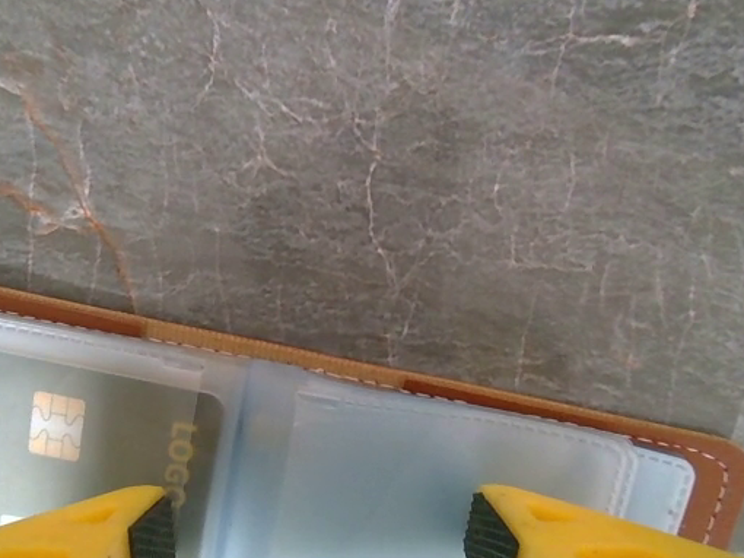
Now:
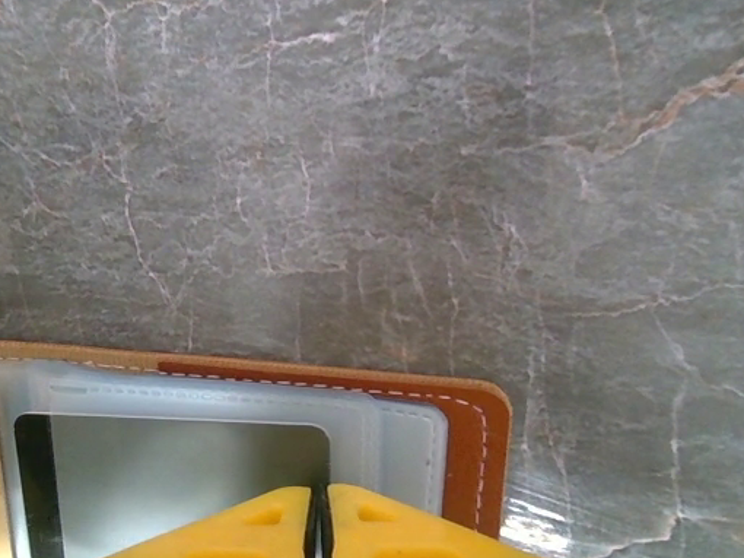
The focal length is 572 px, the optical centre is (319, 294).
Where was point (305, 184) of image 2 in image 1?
[570, 181]
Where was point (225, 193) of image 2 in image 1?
[483, 178]
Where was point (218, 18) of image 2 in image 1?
[518, 0]
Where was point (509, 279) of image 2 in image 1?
out of view
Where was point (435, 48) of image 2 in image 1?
[729, 70]
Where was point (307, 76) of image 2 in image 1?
[596, 75]
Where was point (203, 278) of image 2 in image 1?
[438, 261]
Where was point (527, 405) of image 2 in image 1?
[737, 421]
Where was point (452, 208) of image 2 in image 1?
[710, 224]
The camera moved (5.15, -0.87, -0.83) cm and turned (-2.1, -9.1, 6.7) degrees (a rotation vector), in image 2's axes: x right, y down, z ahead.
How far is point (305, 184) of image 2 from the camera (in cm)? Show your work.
Same point in image 1: (570, 181)
Lens distortion: small
Without the rotation = (570, 181) rotated by (2.1, 9.1, -6.7) degrees = (672, 111)
Parallax in x = 672 − 305 = 367 px
Pixels from centre = 672 − 319 = 353 px
Depth = (focal length × move right − pixels from centre × move ahead) ÷ parallax = (572 × 5.15 − 353 × (-0.83)) ÷ 367 = (2945.8 − (-292.99)) ÷ 367 = 3238.79 ÷ 367 = 8.8 cm
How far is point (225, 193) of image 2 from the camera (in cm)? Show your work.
Same point in image 1: (483, 178)
Lens distortion: small
Without the rotation = (483, 178) rotated by (2.1, 9.1, -6.7) degrees = (571, 123)
Parallax in x = 571 − 225 = 346 px
Pixels from centre = 571 − 319 = 252 px
Depth = (focal length × move right − pixels from centre × move ahead) ÷ parallax = (572 × 5.15 − 252 × (-0.83)) ÷ 346 = (2945.8 − (-209.16)) ÷ 346 = 3154.96 ÷ 346 = 9.1 cm
